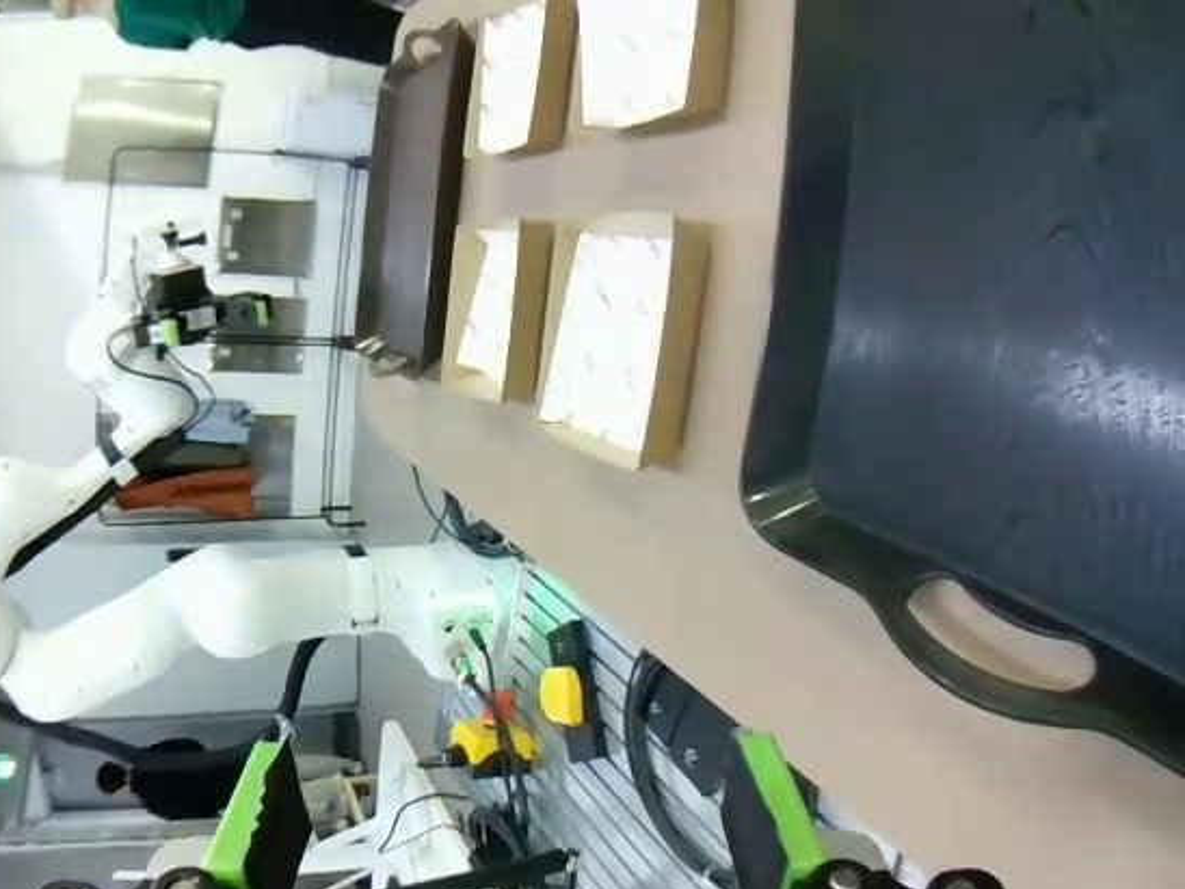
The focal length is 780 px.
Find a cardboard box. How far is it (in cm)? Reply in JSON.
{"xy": [626, 301], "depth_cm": 44.5}
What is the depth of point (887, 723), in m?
0.301
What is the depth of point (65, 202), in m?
3.367
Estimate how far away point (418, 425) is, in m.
0.847
